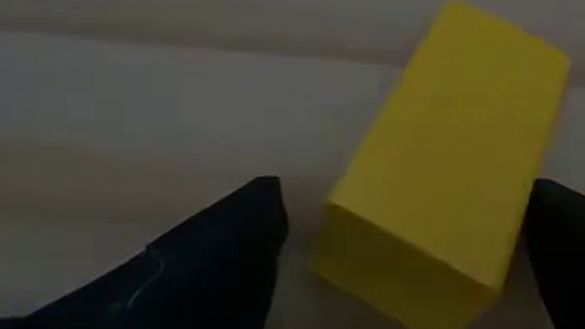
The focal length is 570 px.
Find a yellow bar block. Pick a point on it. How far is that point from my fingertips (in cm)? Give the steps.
Where the fingertips would meet: pixel (407, 199), depth: about 10.9 cm
Yellow bar block: pixel (426, 202), depth: about 8.7 cm
Ahead = object depth - fingertip depth = 8.7 - 10.9 = -2.2 cm
Right of the fingertips: about 0.1 cm
Down from the fingertips: about -0.3 cm
Distance = sqrt(ahead^2 + right^2 + down^2) = sqrt((-2.2)^2 + 0.1^2 + (-0.3)^2) = 2.2 cm
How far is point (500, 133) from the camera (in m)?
0.096
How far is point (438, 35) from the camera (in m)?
0.105
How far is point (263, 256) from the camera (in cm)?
9.2
